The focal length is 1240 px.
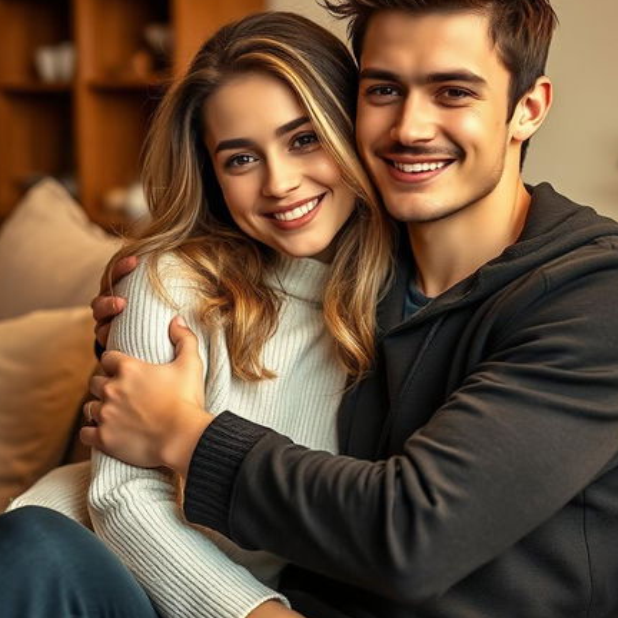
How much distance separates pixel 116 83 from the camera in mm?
4774

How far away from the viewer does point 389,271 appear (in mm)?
1578

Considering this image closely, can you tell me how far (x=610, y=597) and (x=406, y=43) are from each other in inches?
25.7

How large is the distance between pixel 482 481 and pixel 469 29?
543 millimetres

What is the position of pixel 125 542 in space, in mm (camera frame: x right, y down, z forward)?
(-206, 263, 1400)

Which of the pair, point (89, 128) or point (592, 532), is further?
point (89, 128)

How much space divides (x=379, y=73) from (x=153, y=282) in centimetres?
37

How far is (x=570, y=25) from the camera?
153 inches

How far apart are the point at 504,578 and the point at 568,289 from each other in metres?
0.31

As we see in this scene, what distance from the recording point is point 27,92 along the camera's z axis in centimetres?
537

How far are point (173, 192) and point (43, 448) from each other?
581mm

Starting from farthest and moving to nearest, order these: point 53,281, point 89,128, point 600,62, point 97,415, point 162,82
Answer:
1. point 89,128
2. point 600,62
3. point 53,281
4. point 162,82
5. point 97,415

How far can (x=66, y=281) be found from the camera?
2303 mm

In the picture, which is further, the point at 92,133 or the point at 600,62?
the point at 92,133

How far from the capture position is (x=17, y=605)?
47.2 inches

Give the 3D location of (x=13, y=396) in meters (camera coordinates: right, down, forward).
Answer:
(-0.47, 0.14, 2.00)

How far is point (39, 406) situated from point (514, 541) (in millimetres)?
1038

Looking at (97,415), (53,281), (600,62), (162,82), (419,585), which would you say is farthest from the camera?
(600,62)

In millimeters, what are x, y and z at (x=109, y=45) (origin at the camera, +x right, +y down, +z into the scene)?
(-775, -1027, 4893)

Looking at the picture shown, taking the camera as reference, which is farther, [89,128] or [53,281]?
[89,128]

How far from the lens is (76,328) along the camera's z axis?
79.5 inches

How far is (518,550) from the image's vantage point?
50.1 inches

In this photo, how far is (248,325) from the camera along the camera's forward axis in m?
1.54
